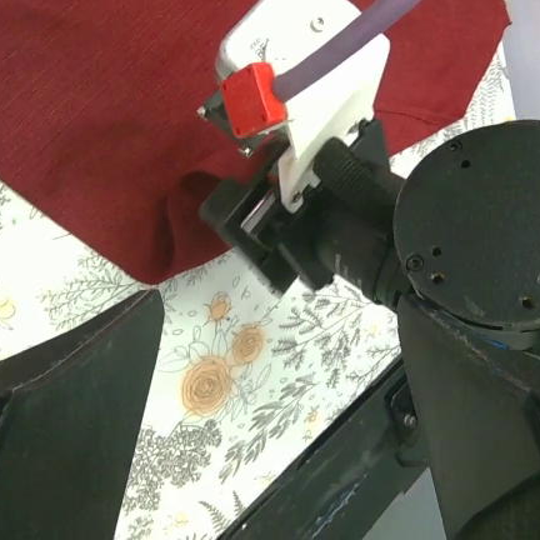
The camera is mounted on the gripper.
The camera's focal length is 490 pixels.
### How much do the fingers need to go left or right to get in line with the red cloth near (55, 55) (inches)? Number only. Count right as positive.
-4.9

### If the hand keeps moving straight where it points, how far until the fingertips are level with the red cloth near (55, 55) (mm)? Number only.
166

